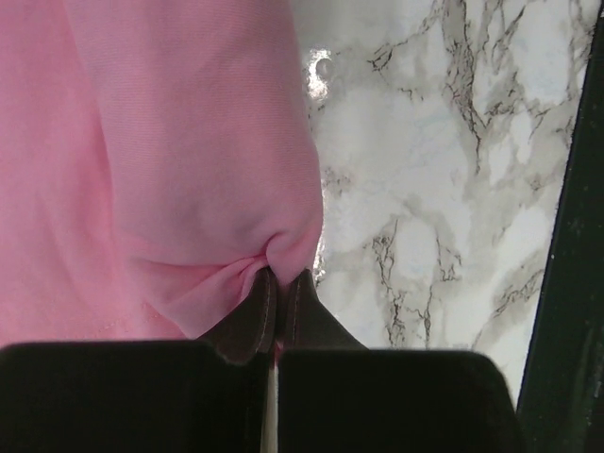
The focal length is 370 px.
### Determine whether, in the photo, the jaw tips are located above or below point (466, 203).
below

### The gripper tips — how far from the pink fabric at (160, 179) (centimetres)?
6.1

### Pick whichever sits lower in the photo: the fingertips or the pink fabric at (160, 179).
the fingertips

